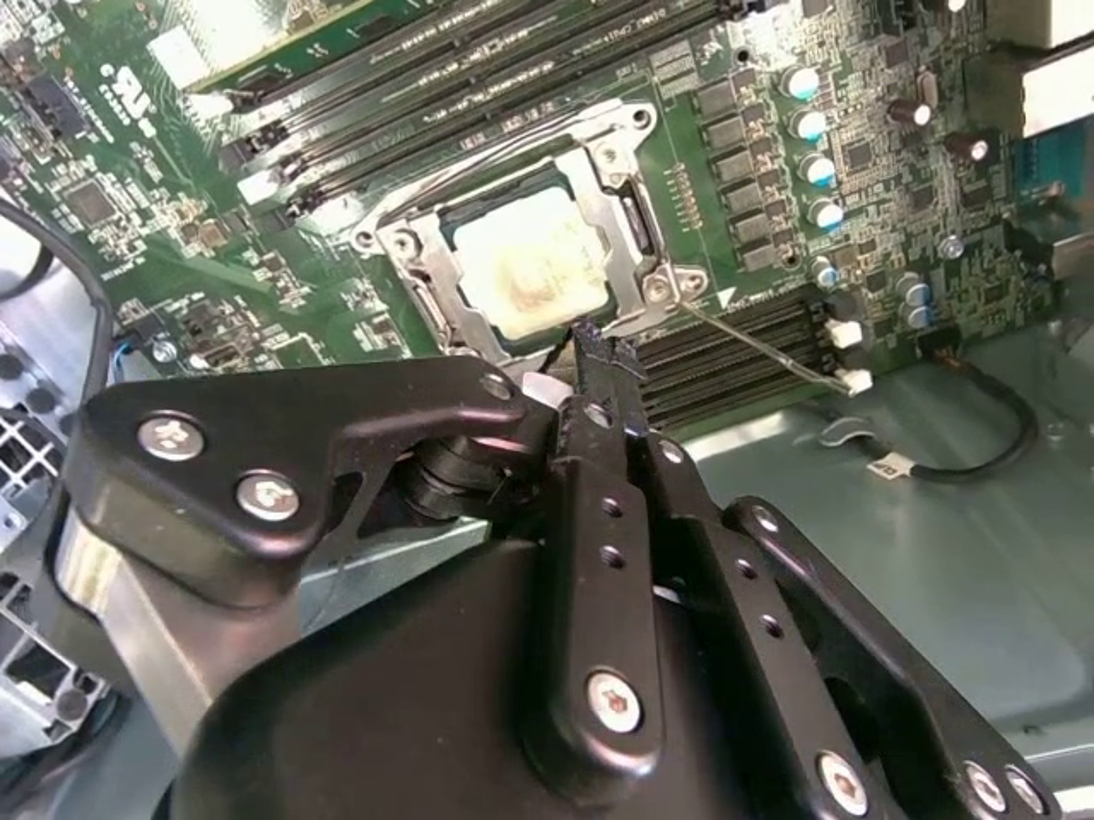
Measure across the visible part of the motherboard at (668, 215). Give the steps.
Real span ≈ 31.1 cm
Edges: (40, 215), (1012, 215)
Apparent span = 1012 - 40 = 972 px
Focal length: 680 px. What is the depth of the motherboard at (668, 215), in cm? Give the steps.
Depth = focal length * real span / apparent span = 680 * 31.1 / 972 = 21.8 cm
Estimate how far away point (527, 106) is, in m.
0.196
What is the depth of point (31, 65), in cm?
19.1
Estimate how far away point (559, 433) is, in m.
0.113
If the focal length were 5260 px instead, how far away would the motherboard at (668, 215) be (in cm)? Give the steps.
Depth = focal length * real span / apparent span = 5260 * 31.1 / 972 = 168.3 cm
